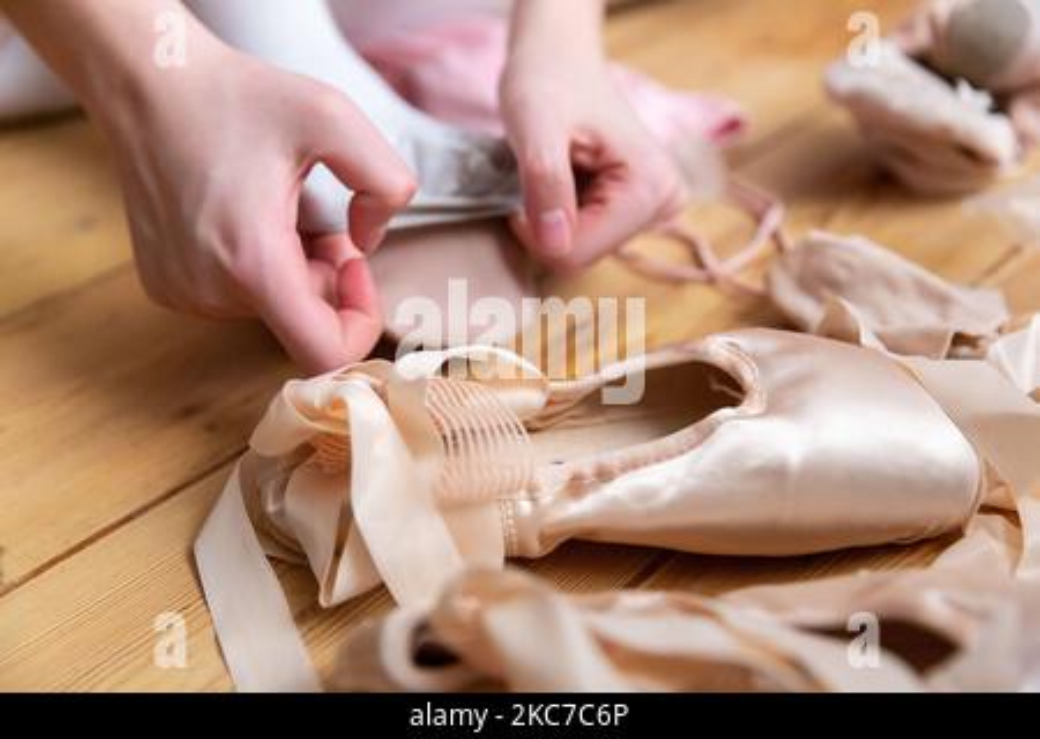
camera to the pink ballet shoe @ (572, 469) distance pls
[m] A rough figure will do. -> Looking through the camera, the pink ballet shoe @ (572, 469) is about 0.59 meters away.
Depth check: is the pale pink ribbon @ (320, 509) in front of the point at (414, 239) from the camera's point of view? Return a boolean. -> True
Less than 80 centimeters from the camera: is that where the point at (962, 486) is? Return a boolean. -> True
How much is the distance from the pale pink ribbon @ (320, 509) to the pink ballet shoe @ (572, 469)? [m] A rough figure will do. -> Measured point to point, the pale pink ribbon @ (320, 509) and the pink ballet shoe @ (572, 469) are 0.07 meters apart.
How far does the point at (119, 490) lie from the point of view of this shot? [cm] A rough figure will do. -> From where the picture was taken, the point at (119, 490) is about 63 centimeters away.
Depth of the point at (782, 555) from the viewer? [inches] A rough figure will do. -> The camera sees the point at (782, 555) at a depth of 24 inches.
